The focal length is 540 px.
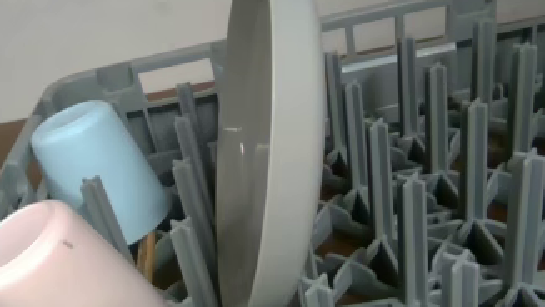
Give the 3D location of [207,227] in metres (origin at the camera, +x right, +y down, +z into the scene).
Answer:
(-0.040, 0.044, 0.323)

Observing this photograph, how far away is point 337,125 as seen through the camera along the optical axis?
42.0 cm

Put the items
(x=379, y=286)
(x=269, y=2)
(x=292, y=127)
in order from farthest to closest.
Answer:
1. (x=379, y=286)
2. (x=269, y=2)
3. (x=292, y=127)

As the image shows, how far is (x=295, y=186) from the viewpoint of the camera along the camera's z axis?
0.173 metres

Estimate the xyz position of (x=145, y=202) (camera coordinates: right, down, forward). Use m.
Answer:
(-0.083, 0.032, 0.346)

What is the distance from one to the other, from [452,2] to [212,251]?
0.268 m

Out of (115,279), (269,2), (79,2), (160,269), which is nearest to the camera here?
(269,2)

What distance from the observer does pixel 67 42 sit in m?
0.581

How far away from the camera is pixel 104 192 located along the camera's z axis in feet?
1.002

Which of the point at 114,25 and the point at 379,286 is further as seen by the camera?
the point at 114,25

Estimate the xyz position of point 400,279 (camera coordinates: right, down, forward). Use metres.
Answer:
(0.064, 0.064, 0.289)

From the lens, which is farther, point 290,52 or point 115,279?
point 115,279

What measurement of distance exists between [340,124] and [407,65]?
0.065 m

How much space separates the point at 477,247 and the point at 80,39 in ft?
1.491

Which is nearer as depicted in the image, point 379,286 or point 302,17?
point 302,17

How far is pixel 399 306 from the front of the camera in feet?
0.941

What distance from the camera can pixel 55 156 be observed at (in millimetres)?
315

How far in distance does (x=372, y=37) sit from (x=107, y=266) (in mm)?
449

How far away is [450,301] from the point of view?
0.221 m

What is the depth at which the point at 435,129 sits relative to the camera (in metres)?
0.380

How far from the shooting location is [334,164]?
0.409 meters

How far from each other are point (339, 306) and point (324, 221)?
0.204 ft
